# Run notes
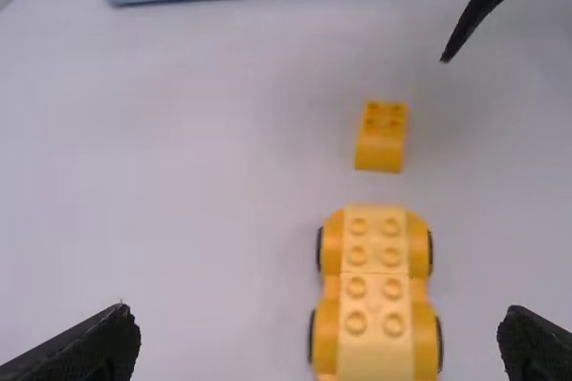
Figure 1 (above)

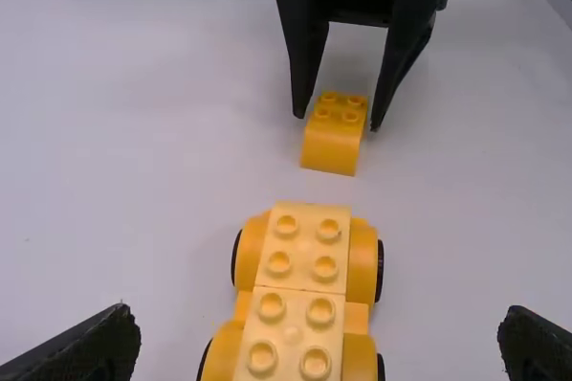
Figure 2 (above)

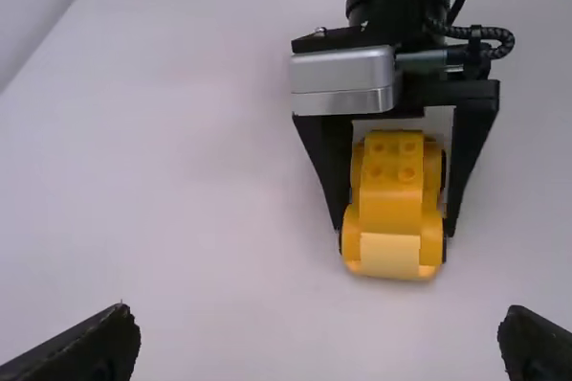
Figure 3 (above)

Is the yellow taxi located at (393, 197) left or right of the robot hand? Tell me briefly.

The lateral correction needed for the yellow taxi located at (393, 197) is to the right.

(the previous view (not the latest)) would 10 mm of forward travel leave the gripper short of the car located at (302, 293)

yes

